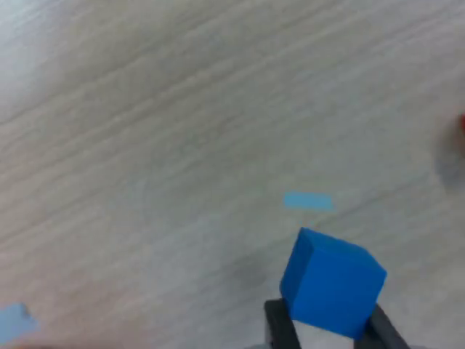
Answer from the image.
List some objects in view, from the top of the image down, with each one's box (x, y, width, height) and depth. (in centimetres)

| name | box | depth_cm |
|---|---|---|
| light blue tape | [283, 192, 50, 19] | 21.0 |
| light blue tape | [0, 303, 39, 42] | 21.5 |

